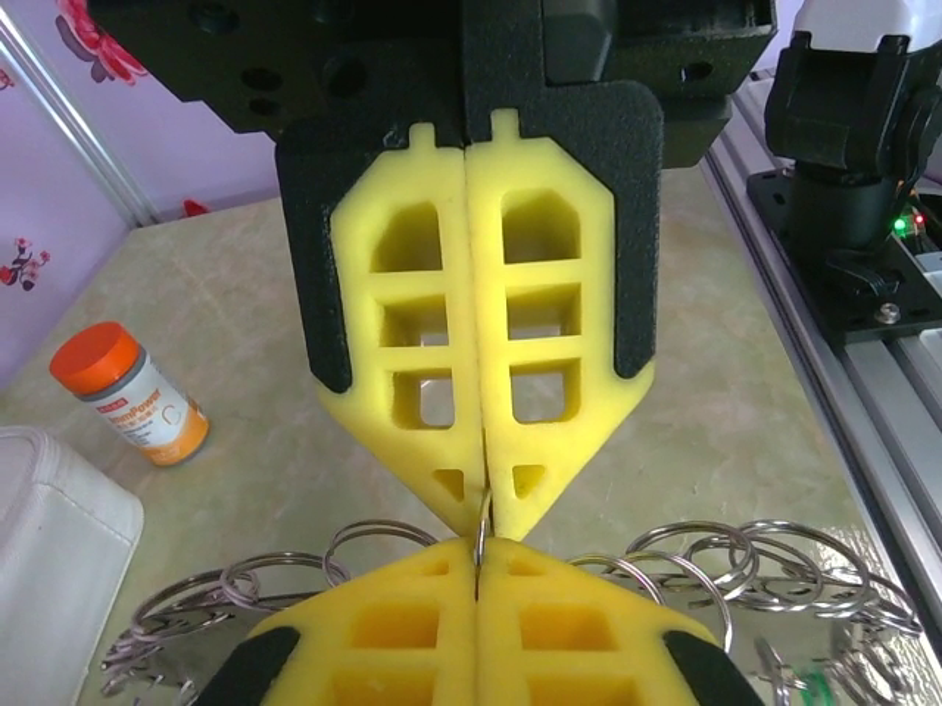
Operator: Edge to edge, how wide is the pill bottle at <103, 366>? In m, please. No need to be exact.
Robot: I'd estimate 0.05 m.
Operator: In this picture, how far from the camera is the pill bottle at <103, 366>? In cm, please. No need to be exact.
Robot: It's roughly 37 cm from the lens.
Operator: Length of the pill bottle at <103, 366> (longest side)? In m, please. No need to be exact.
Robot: 0.12 m or so.
